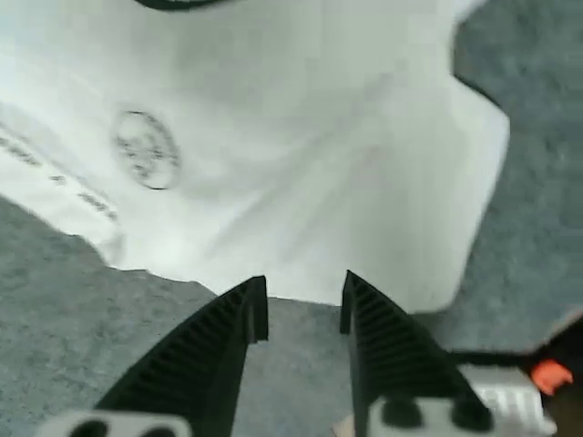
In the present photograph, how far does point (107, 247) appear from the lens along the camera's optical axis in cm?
19.3

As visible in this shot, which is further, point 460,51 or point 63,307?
point 63,307

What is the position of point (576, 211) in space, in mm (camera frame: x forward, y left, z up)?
(193, -134, 4)

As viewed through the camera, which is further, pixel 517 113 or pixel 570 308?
pixel 570 308

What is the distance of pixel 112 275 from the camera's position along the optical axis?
0.200 metres

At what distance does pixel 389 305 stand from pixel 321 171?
3.23 inches

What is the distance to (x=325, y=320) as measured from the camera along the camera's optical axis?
21.7 cm

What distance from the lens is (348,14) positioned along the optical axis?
0.154 meters

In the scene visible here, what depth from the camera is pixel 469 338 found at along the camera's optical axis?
0.740ft

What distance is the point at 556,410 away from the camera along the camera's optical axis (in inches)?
9.64

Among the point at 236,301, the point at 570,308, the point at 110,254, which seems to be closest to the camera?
the point at 236,301

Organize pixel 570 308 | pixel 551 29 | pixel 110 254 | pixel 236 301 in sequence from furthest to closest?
pixel 570 308 → pixel 110 254 → pixel 551 29 → pixel 236 301

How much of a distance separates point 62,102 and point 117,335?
0.119 metres

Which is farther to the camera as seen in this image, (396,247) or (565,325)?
(565,325)

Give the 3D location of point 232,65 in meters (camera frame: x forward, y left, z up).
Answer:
(0.161, 0.022, 0.060)

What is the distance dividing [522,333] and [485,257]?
5.8 cm

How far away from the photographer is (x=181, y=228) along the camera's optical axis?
19.0 centimetres

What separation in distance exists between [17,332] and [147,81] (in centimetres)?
14.9

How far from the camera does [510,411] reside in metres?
0.241

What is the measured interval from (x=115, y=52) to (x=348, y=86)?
0.091 meters

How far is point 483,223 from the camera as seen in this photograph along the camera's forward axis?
0.195 meters

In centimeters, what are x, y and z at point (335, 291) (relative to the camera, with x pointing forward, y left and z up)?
(20.9, -2.3, -3.7)

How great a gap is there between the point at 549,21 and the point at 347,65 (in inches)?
3.09
